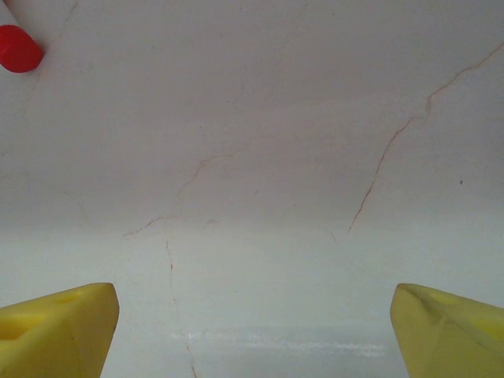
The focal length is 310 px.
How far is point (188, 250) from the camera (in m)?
0.212
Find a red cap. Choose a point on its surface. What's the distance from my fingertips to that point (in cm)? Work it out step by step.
Where the fingertips would meet: at (254, 299), depth ≈ 9.4 cm
Red cap: at (17, 49), depth ≈ 22.7 cm
Ahead = object depth - fingertip depth = 22.7 - 9.4 = 13.3 cm
Right of the fingertips ≈ -17.4 cm
Down from the fingertips ≈ -13.7 cm
Distance = √(ahead² + right² + down²) = √(13.3² + (-17.4)² + (-13.7)²) = 25.8 cm
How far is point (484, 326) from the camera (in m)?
0.070
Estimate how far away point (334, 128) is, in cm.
18.4
